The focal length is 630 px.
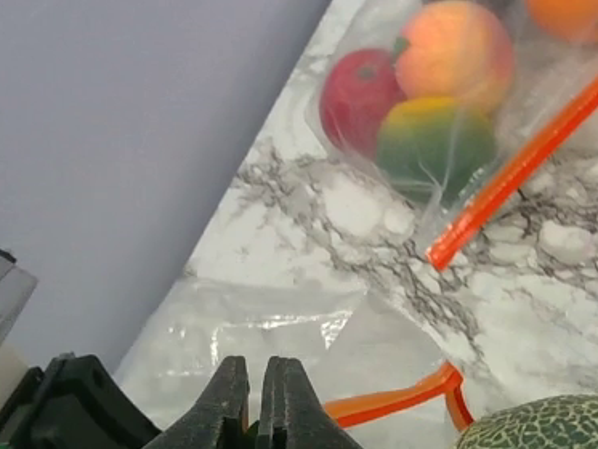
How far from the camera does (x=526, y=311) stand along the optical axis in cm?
36.7

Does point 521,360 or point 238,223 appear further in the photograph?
point 238,223

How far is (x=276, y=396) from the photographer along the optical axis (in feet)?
0.364

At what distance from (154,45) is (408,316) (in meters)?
0.382

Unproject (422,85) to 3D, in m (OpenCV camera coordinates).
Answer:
(0.079, -0.088, 0.417)

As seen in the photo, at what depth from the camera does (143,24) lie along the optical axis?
625 millimetres

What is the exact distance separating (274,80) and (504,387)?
0.464m

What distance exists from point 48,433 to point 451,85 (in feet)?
1.027

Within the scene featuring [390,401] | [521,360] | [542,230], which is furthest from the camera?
[542,230]

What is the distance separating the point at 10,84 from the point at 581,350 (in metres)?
0.508

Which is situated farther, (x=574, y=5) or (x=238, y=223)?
(x=238, y=223)

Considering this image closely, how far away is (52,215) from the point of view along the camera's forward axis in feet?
2.013

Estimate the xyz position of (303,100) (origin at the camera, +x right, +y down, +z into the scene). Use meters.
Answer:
(0.005, -0.122, 0.647)

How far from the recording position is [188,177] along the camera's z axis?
68.5 cm

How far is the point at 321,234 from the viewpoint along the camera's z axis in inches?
20.90

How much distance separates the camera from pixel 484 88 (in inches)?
16.19

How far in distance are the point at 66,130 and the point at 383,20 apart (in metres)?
0.312

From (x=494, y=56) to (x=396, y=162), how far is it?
3.69 inches

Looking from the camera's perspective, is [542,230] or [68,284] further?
[68,284]

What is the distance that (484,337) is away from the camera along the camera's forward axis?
1.241 feet

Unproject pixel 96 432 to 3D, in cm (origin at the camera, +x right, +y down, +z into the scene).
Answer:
(-7.6, 7.7, 22.8)

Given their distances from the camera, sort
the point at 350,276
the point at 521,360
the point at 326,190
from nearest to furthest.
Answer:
the point at 521,360, the point at 350,276, the point at 326,190

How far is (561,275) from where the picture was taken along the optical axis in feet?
1.192
